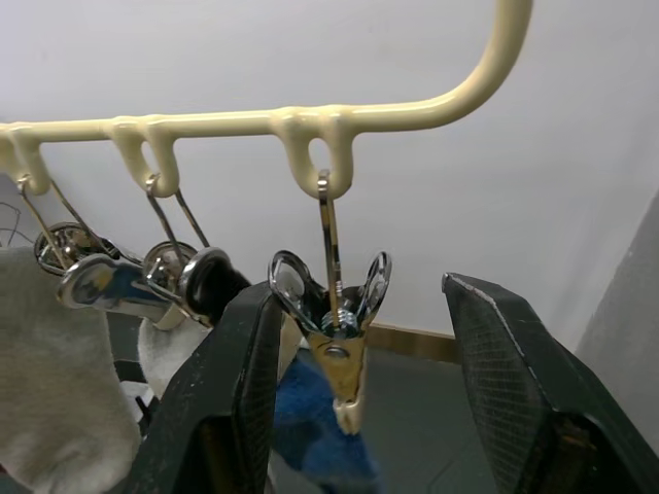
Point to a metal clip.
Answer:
(339, 345)

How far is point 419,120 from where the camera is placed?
101 mm

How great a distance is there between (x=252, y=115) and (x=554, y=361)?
0.301 feet

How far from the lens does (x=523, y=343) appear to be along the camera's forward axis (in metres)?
0.069

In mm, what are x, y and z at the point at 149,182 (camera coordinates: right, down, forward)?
(-63, -22, 138)

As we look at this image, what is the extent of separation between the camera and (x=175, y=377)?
7.1 centimetres

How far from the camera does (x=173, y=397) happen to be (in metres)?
0.065

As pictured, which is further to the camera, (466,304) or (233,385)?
(466,304)

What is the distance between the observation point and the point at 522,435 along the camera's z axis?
0.066m

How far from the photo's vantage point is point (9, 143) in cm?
14.6

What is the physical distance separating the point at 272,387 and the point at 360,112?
0.070 meters

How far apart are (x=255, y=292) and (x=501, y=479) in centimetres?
6.1

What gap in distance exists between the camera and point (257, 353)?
7.2 cm

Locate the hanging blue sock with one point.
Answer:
[310, 417]

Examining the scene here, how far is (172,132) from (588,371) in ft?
0.398

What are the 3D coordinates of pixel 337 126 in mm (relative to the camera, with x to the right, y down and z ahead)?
(2, -31, 106)

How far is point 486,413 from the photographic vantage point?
0.257 ft
